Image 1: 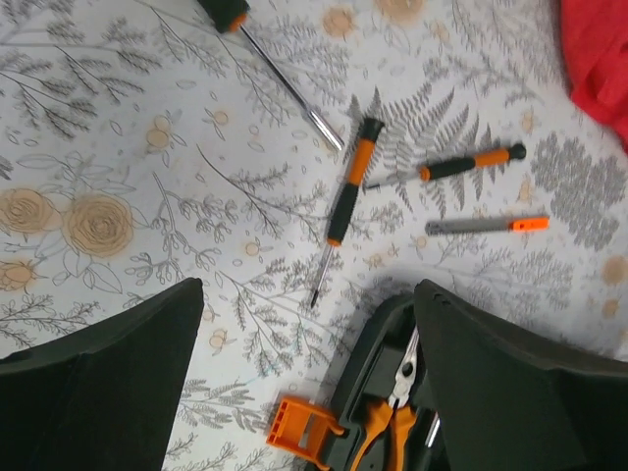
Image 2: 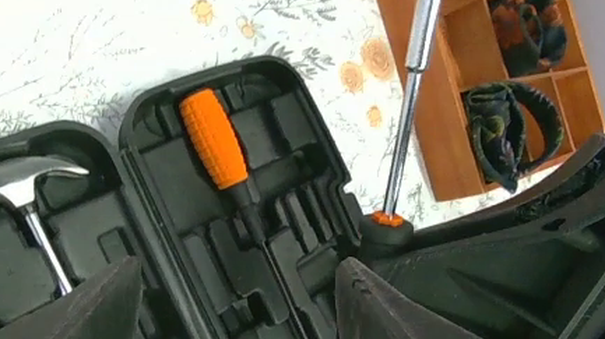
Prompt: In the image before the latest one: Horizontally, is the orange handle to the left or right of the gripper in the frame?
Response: Right

